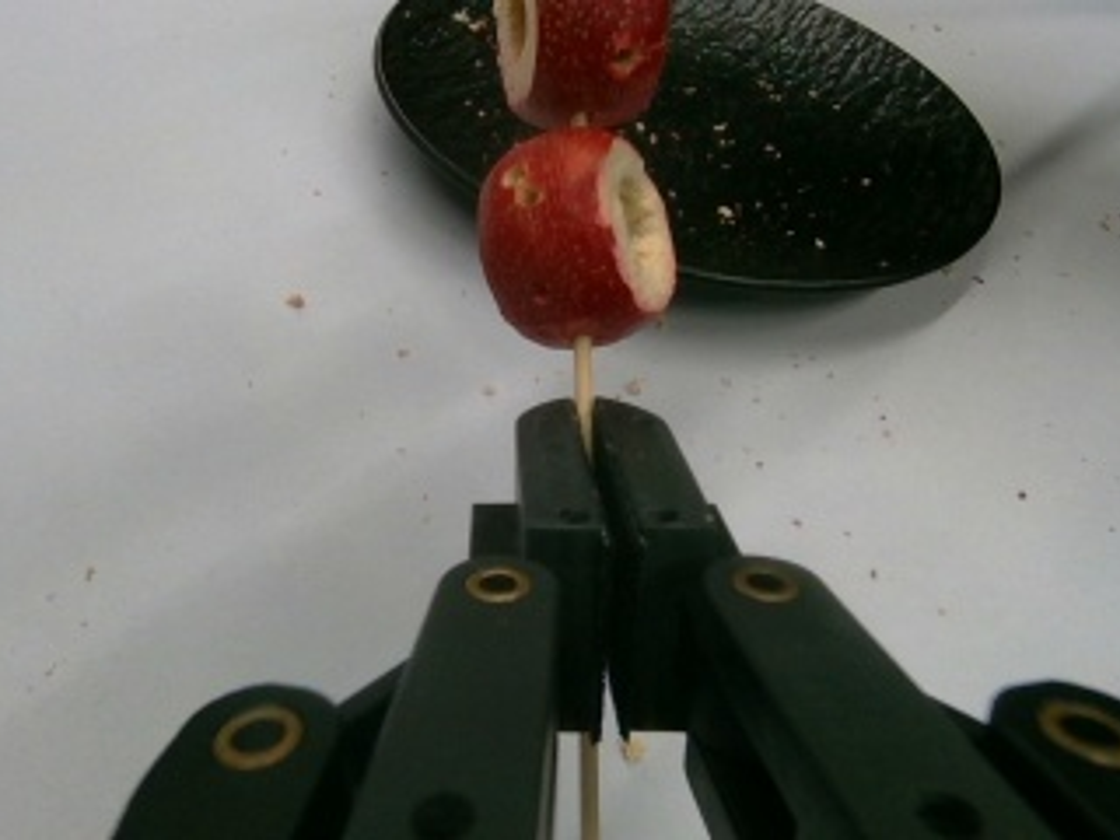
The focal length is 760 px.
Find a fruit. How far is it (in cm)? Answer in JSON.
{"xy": [572, 218], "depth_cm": 9.0}
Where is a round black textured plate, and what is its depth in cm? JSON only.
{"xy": [817, 148], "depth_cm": 26.2}
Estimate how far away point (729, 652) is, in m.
0.06
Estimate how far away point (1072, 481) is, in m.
0.19
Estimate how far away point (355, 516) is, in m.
0.16
